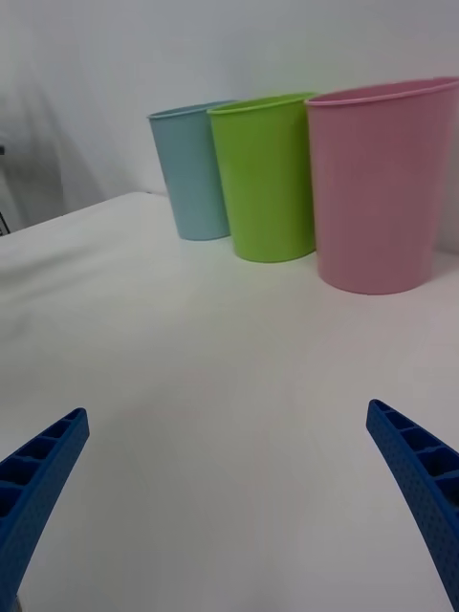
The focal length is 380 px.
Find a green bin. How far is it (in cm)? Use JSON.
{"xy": [263, 158], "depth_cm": 49.6}
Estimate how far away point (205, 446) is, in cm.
31.3
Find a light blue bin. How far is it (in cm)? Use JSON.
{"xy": [185, 147], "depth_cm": 61.1}
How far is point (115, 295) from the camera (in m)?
0.574
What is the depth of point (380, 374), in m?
0.352
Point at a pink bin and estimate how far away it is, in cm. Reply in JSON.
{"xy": [378, 173], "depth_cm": 38.7}
